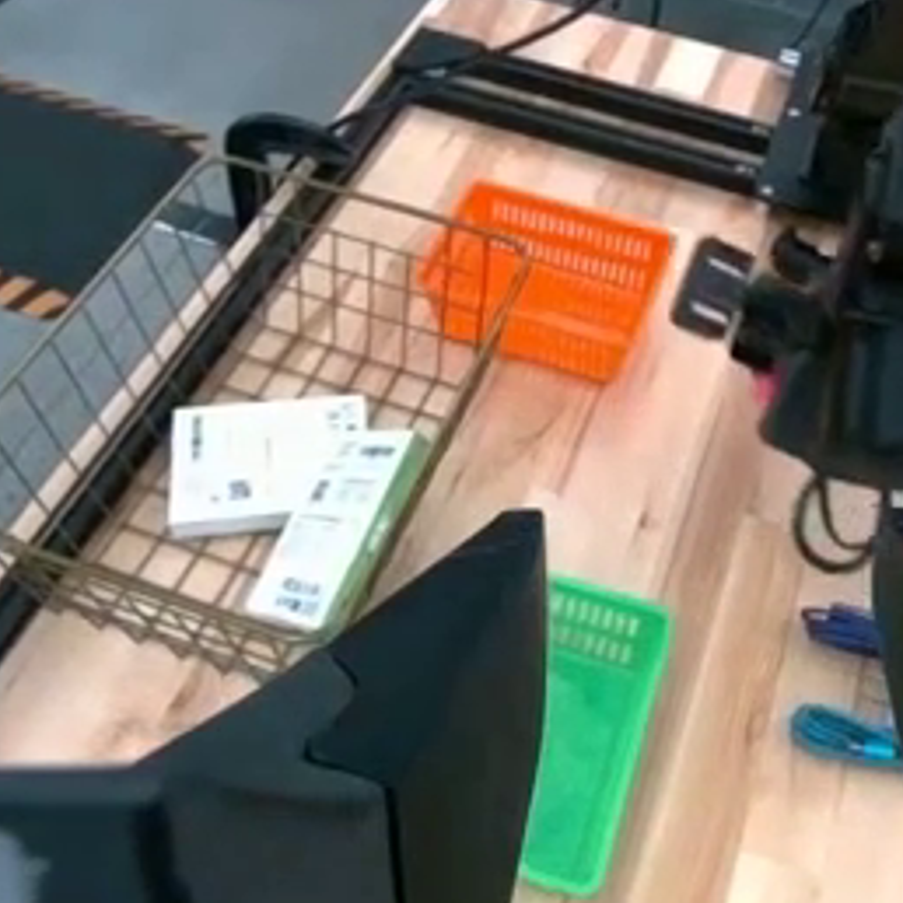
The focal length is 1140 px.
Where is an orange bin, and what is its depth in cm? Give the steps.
Pixel: (600, 253)
Opposite edges: (430, 248), (646, 310)
Span in the image = √((646 - 430)² + (310 - 248)²) = 225 px
Physical span ≈ 15.5 cm
Distance from the camera = focal length × physical span / span in the image = 1140 × 15.5 / 225 = 78.5 cm
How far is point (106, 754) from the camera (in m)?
0.57
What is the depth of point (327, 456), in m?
0.68
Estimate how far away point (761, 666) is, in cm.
64.9
